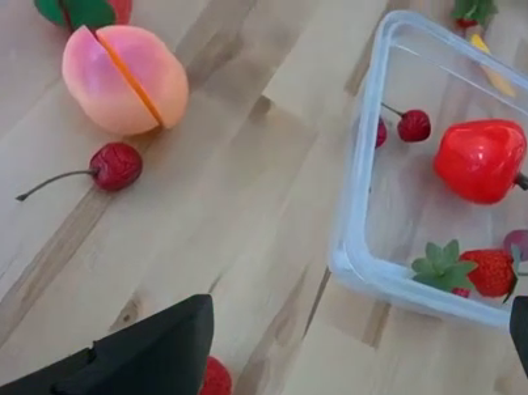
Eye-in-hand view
Suppose a robot drags the red fruit at x=480, y=161 a little to the left. Relative to the image, is that toward the centre or away from the centre?
toward the centre
Starting from the middle of the photo, should the arm slide left or right to avoid the cherry at x=413, y=124?
left
Would the red fruit at x=480, y=161 survive a crop that discards everything to the left of the gripper?
yes
